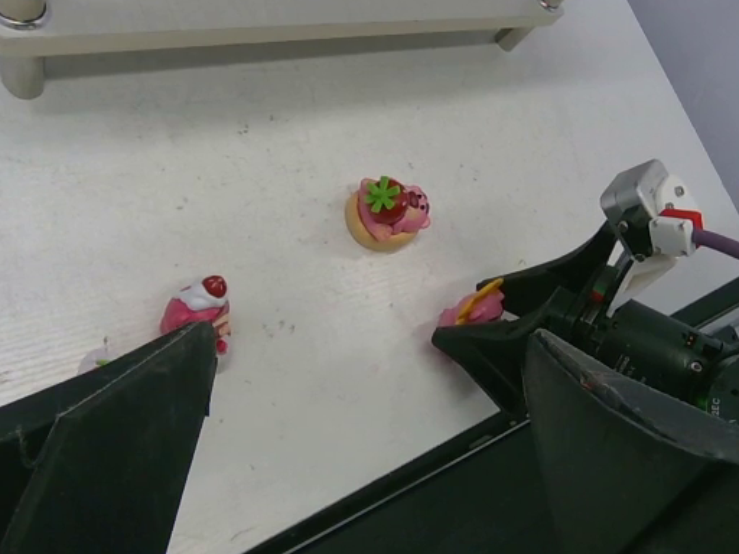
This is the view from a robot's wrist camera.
Depth to the spot at (296, 453), please. Give it in cm. Reply in plain English.
Around 35.9cm.

Depth to the spot at (569, 504), please. Give it in cm. Reply in plain English.
Around 11.1cm.

Depth to the spot at (547, 446), please. Give it in cm. Reply in plain English.
Around 12.5cm.

Depth to the spot at (313, 426), please. Give it in cm. Reply in plain English.
Around 37.0cm.

Depth to the spot at (436, 23), please. Give it in cm. Reply in plain English.
Around 46.4cm.

Depth to the spot at (140, 81), please. Give it in cm. Reply in plain English.
Around 39.0cm.

does the spot at (286, 452) exceed 20cm in distance from the camera
yes

If you measured straight from the spot at (286, 452) to the spot at (569, 504) with a ruler, what would you get, in cm? Reply in plain English.
Estimated: 27.0cm.

